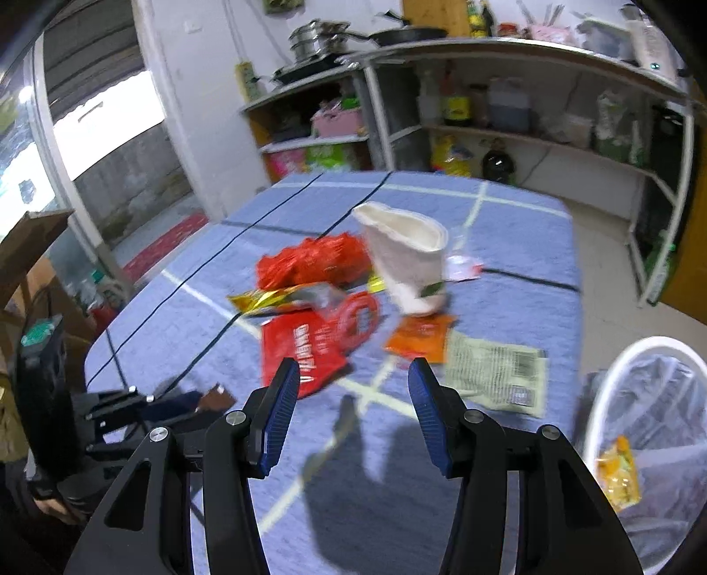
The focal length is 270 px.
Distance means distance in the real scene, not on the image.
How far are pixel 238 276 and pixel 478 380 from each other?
0.956 feet

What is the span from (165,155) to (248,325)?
162.16 inches

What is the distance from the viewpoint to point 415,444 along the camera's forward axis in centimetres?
14.6

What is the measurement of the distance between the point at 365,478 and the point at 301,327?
135mm

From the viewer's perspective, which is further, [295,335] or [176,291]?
[176,291]

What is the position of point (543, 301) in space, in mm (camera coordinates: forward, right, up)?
(192, 165, -4)

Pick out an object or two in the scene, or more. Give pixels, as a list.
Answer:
- white bin (641,350)

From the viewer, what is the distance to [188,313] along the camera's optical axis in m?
0.30

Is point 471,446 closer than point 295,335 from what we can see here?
Yes

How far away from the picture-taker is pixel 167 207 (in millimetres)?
2984

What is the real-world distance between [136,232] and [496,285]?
3869 mm

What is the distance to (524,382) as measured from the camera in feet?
0.48

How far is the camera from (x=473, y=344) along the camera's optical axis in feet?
0.60

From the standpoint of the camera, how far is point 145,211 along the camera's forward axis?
2.86 metres

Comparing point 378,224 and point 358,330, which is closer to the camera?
point 378,224

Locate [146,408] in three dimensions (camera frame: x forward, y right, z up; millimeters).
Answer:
(154, -161, -87)

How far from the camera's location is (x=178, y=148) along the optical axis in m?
1.00

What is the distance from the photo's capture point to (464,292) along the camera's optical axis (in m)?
0.22
